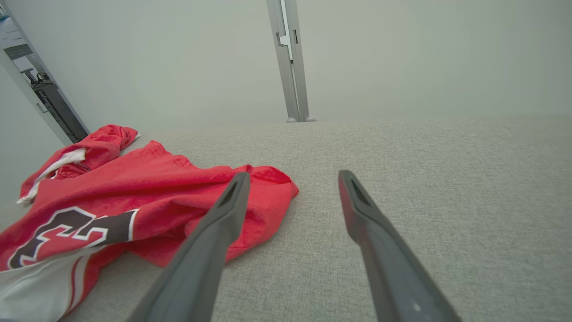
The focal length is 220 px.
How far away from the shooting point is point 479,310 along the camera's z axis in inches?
5.38

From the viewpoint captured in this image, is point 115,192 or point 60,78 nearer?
point 115,192

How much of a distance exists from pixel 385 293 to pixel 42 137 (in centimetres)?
108.2

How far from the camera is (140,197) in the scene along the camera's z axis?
206mm

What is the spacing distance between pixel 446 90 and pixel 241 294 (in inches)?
28.21

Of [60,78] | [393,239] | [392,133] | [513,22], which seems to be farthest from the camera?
[60,78]

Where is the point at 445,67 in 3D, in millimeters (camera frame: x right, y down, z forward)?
(428, -247, 574)

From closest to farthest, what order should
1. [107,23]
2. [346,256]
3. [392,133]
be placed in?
[346,256]
[392,133]
[107,23]

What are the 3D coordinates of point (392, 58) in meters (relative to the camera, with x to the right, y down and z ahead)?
(0.291, -0.276, 0.592)

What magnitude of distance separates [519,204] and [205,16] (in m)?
0.79

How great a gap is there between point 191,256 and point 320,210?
0.17m

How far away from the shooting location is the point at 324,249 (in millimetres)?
189

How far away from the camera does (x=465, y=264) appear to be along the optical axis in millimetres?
160

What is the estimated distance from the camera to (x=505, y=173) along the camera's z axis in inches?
8.87

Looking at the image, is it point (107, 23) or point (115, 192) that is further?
point (107, 23)

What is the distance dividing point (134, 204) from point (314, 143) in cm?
24.0

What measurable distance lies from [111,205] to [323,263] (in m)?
0.19

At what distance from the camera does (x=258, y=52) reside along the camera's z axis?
666 mm

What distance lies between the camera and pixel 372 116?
69.6 cm

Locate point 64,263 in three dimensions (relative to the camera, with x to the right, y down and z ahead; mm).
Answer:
(-172, 80, 163)

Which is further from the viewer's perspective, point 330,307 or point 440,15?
point 440,15

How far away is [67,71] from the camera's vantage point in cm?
85.2

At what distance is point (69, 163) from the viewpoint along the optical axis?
34.1 cm
